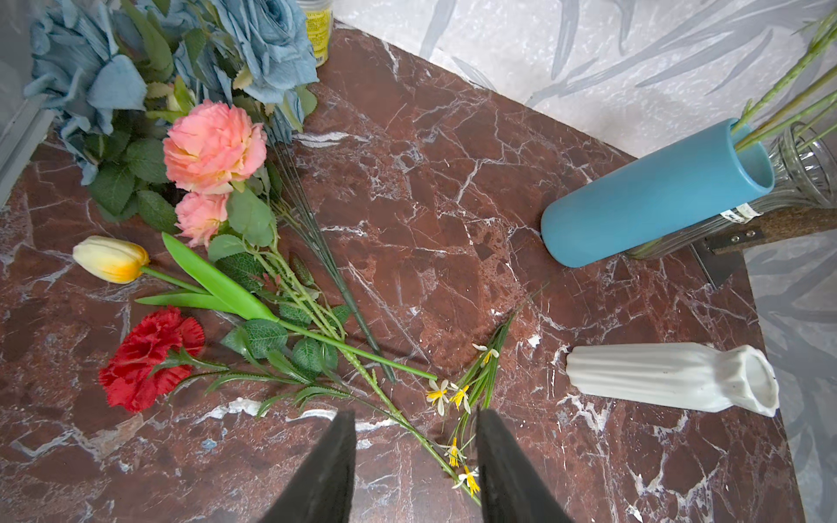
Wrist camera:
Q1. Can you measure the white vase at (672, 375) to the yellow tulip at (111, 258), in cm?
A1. roughly 51.0 cm

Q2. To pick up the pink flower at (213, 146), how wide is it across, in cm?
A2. roughly 7.2 cm

